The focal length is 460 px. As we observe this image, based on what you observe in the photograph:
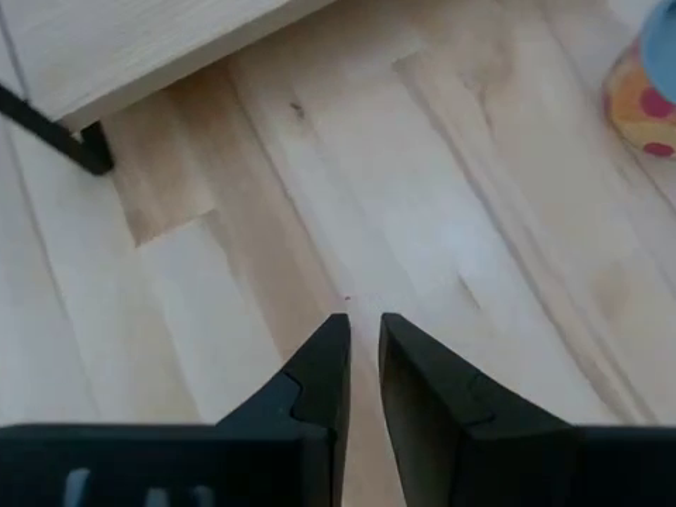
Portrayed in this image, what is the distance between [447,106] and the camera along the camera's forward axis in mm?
224

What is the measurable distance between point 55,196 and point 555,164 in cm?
24.8

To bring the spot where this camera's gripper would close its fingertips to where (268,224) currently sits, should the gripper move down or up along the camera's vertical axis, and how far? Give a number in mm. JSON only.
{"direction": "up", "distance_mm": 33}

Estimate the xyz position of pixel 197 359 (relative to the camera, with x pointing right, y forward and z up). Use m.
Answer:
(-0.064, 0.205, -0.048)

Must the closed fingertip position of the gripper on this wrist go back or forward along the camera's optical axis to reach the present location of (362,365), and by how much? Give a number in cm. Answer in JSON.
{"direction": "forward", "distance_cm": 8.9}

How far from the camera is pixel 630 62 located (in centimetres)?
19.5

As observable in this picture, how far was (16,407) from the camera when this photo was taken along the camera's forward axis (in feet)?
0.677

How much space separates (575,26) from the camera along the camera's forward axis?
0.228 metres

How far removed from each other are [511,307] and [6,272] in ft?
0.802

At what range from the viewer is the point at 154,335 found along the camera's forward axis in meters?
0.209

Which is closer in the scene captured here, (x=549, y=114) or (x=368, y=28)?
(x=549, y=114)

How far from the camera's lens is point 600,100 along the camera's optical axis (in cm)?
21.8

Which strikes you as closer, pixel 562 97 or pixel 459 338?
pixel 459 338

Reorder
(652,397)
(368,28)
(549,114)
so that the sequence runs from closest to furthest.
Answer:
(652,397), (549,114), (368,28)

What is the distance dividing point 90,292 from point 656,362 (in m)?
0.253

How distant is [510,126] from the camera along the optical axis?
218 millimetres

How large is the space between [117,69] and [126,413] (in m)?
0.152

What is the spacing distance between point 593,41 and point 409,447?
228 mm

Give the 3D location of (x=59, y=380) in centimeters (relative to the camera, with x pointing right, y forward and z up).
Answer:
(-13.1, 20.8, -6.0)

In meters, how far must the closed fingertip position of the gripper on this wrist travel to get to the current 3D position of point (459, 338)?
0.101

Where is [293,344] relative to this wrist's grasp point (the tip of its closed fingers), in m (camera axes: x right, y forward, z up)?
(-0.027, 0.093, -0.021)

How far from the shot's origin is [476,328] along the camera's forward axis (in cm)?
19.8

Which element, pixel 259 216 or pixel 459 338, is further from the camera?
pixel 259 216

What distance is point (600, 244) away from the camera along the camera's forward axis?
202 mm

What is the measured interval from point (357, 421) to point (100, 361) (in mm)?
122

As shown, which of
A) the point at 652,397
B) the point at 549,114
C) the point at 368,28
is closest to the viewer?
the point at 652,397

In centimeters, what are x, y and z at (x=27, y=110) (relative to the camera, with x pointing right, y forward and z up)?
(-12.2, 17.4, 5.6)
